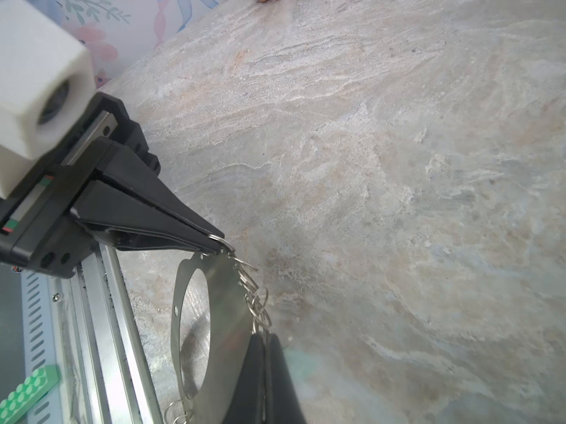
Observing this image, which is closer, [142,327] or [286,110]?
[142,327]

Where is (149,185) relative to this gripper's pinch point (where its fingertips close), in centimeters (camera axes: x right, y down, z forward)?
(-7.2, -6.5, 3.9)

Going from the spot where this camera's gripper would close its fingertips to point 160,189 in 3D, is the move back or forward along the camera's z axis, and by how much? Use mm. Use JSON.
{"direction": "forward", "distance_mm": 42}

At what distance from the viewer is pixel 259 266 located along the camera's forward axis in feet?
0.851

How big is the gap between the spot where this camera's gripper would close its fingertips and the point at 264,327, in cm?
2.3

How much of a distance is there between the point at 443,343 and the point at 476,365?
23 millimetres

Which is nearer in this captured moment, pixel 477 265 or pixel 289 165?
pixel 477 265

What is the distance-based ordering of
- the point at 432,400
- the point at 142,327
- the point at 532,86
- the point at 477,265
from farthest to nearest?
the point at 532,86
the point at 142,327
the point at 477,265
the point at 432,400

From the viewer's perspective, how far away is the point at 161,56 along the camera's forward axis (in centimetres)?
48.4

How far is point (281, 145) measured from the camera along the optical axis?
0.325 meters

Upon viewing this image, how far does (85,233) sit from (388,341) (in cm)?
24.1

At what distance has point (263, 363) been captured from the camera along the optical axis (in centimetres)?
7.6

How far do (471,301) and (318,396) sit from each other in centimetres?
15.1

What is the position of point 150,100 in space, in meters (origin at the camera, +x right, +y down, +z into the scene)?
(-0.248, -0.194, 0.428)

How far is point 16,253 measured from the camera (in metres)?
0.099

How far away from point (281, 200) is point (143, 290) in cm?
19.2

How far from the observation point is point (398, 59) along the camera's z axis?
351 millimetres

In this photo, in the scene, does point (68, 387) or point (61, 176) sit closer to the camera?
point (61, 176)

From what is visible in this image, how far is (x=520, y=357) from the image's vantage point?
195mm

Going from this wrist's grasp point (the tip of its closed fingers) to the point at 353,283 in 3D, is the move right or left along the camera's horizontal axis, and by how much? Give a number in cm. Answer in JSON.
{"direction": "right", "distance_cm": 7.4}

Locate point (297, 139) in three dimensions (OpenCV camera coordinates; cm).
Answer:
(1.7, -9.2, 32.4)

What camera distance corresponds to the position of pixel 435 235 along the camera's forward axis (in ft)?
0.800

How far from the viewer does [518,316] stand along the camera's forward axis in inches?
8.13

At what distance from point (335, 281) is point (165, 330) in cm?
18.7

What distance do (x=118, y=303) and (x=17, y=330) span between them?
149 mm

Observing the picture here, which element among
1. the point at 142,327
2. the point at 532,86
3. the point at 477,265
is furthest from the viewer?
the point at 532,86

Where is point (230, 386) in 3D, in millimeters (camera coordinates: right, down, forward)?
(-37, 113, 163)
